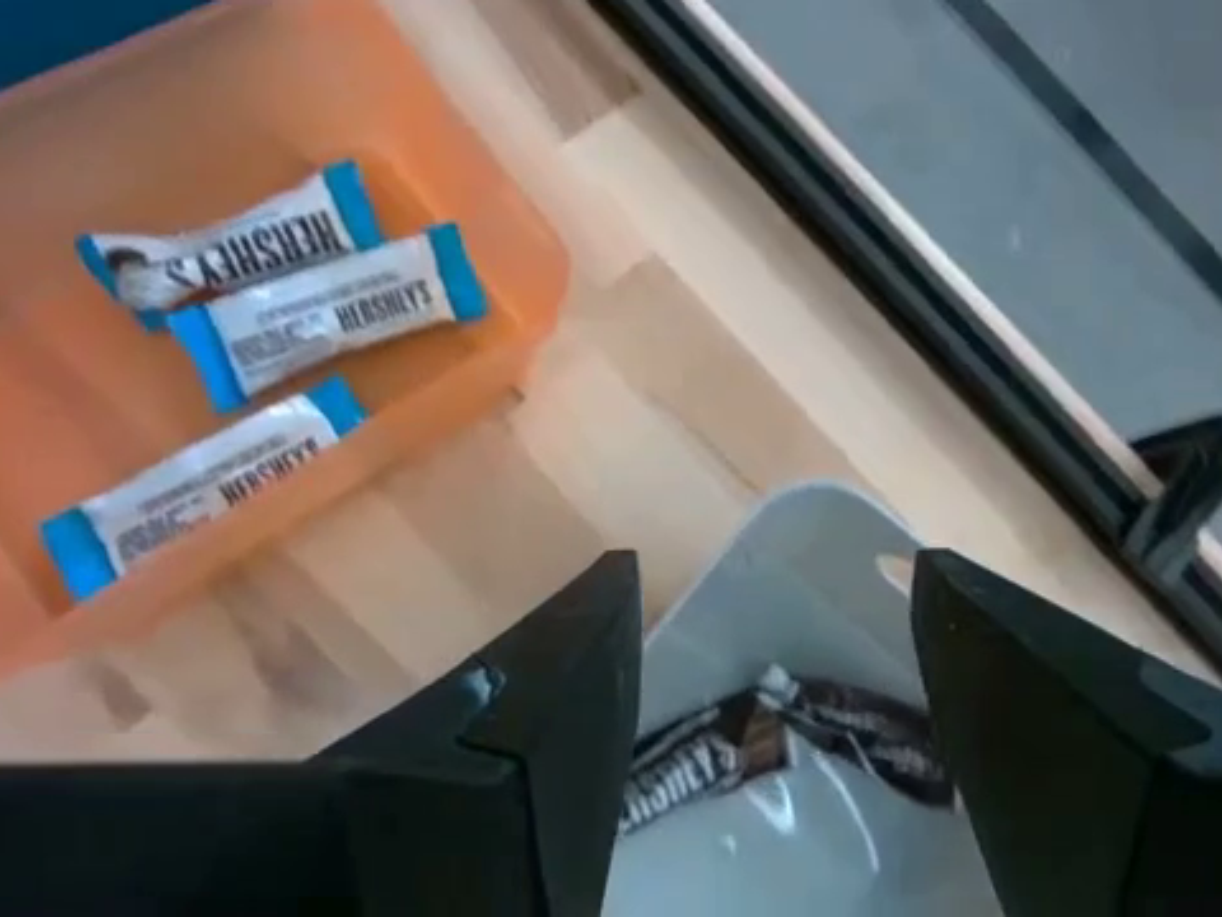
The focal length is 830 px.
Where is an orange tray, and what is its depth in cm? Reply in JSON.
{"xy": [179, 126], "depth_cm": 24.8}
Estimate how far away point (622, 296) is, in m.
0.305
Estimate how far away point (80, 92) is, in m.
0.220
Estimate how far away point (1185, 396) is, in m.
1.395
